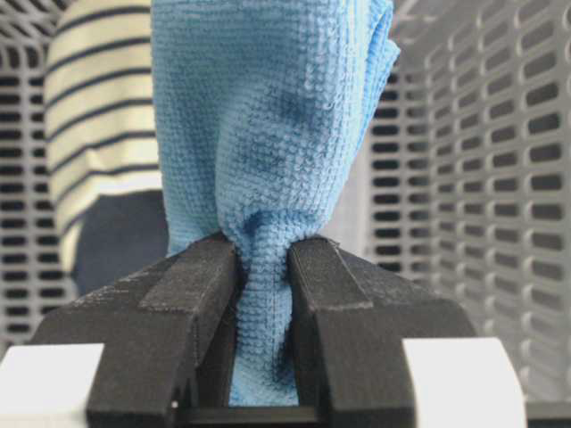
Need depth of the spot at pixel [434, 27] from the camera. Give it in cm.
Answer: 39.0 cm
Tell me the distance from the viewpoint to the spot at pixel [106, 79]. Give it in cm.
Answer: 34.8 cm
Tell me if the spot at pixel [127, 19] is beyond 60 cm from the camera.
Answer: no
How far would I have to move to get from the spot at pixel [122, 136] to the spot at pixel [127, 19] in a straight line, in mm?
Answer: 78 mm
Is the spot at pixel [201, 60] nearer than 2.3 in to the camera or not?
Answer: no
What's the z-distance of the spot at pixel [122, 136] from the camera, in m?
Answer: 0.344 m
